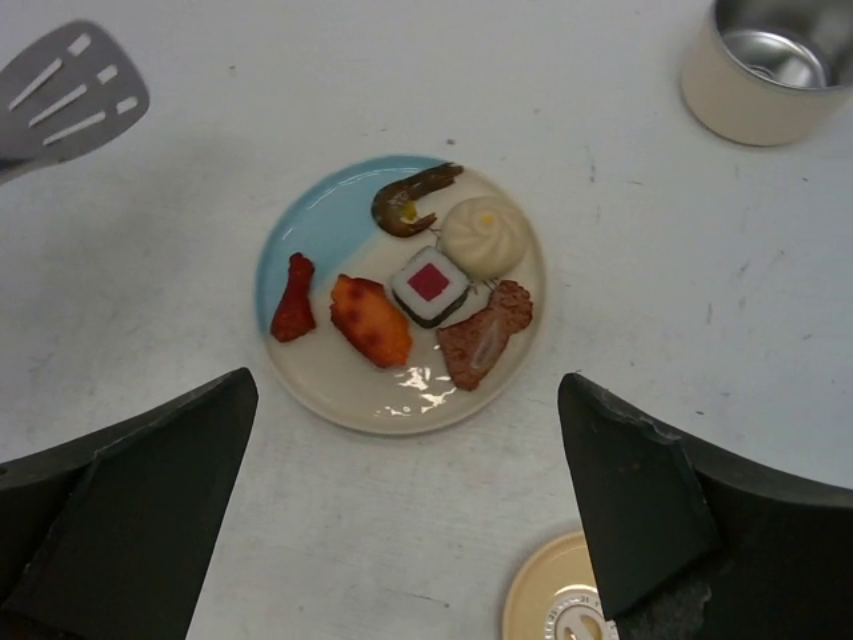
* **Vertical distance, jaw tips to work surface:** 20.5 centimetres.
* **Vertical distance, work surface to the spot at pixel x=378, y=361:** 2.4 centimetres.
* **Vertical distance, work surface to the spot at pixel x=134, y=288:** 0.0 centimetres.
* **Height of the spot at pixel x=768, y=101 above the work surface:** 4.3 centimetres.
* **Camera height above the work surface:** 35.1 centimetres.
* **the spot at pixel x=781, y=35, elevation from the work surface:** 1.7 centimetres.
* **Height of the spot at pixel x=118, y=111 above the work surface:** 17.0 centimetres.
